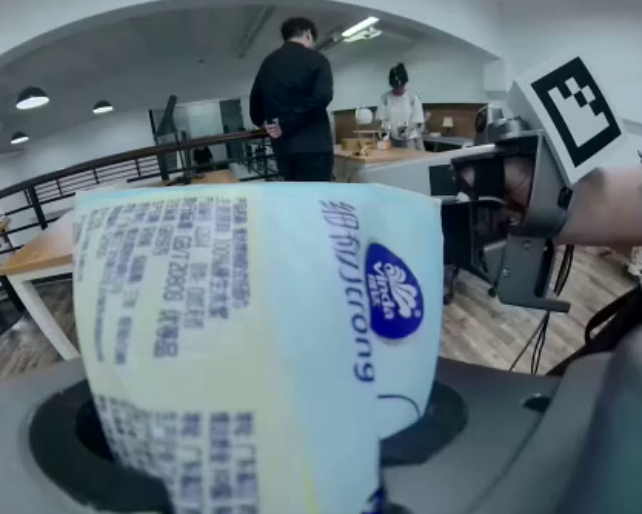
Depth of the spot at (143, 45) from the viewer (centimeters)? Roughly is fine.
Depth: 257 cm.
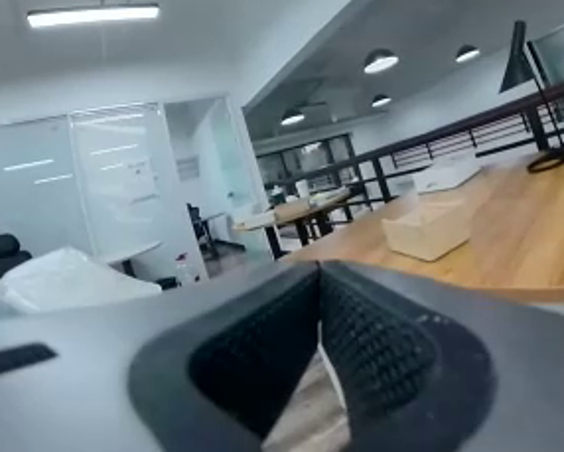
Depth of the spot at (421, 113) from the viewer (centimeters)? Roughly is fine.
Depth: 583 cm.
